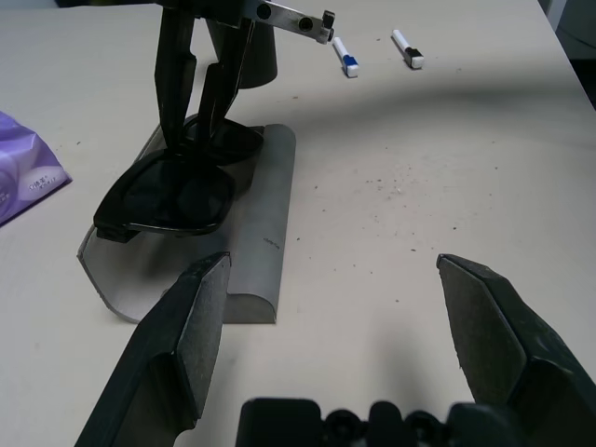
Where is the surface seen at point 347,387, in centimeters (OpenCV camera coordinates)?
(2.1, 7.0, 15.6)

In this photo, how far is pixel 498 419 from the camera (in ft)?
0.19

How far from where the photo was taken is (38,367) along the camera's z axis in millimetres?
175

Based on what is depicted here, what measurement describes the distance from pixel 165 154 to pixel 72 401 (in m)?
0.13

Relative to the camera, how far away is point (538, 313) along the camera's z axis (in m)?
0.17

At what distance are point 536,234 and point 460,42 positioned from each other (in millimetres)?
318

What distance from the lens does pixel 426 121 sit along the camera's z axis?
30.8 centimetres

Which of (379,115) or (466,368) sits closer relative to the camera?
(466,368)

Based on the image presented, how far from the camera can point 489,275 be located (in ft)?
0.32

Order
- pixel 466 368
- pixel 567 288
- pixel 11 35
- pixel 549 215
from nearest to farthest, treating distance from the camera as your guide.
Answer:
pixel 466 368 < pixel 567 288 < pixel 549 215 < pixel 11 35

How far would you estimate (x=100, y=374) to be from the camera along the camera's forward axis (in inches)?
6.68

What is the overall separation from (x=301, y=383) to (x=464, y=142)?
22.0 cm

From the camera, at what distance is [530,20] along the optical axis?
457 millimetres

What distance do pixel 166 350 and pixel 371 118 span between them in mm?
287

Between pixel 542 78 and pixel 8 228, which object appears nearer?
pixel 8 228

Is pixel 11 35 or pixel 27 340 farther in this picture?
pixel 11 35

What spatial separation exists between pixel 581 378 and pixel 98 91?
19.81 inches

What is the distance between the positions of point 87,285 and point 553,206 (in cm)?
28.4

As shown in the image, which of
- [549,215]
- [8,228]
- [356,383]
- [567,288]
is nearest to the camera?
[356,383]

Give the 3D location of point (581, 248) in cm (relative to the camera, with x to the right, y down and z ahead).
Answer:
(15.5, 1.2, 19.8)

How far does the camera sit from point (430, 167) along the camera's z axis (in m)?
0.26

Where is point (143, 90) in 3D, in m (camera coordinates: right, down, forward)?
(-0.178, -0.155, 0.417)

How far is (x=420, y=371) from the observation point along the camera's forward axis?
15.8cm
